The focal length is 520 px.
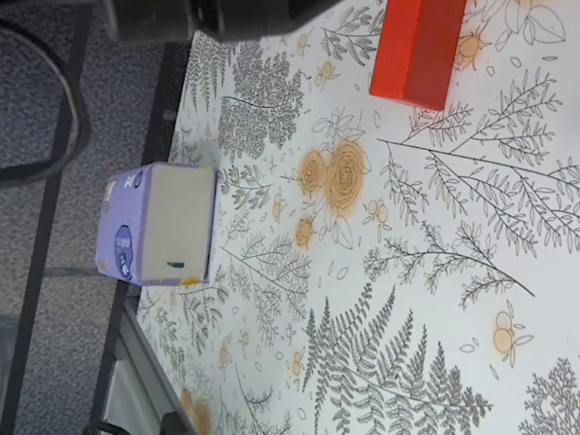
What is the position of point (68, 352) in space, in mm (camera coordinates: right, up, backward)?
(-241, -143, -727)

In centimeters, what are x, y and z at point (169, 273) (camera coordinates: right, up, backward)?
(-9.5, -4.3, -50.5)

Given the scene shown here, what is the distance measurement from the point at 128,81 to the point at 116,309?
0.259 meters

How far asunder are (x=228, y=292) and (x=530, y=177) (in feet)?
1.033

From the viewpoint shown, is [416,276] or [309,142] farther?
[309,142]

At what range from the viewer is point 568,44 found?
19.0cm

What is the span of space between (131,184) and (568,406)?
0.426 meters

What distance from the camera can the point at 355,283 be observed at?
315 mm

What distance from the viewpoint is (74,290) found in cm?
70.8

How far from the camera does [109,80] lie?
0.657 metres

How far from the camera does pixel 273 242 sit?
1.346 ft

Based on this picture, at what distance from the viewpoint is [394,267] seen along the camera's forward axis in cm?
28.4

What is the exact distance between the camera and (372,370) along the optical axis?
11.62 inches

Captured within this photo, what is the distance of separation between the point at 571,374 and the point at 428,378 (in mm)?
82

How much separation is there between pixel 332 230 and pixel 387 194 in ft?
0.189

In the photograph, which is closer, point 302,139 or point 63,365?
point 302,139

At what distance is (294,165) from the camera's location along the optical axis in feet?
1.291

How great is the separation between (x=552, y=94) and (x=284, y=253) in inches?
9.35

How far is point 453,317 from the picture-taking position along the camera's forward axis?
0.242 metres

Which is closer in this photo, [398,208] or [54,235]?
[398,208]

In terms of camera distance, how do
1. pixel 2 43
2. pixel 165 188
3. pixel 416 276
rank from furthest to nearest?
pixel 2 43
pixel 165 188
pixel 416 276

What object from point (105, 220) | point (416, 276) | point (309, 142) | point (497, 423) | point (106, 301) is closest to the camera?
point (497, 423)

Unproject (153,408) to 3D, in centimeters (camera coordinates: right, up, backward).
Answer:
(-12.5, -17.7, -60.7)
